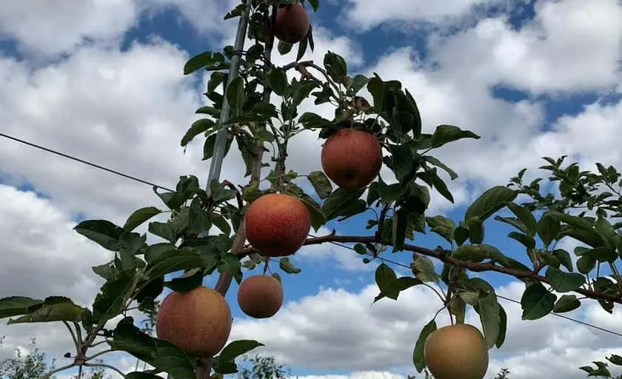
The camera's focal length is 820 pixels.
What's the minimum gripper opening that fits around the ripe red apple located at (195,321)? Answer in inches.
~3.0 inches
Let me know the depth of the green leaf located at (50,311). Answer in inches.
~31.2 inches
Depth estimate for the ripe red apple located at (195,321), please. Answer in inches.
~35.6 inches
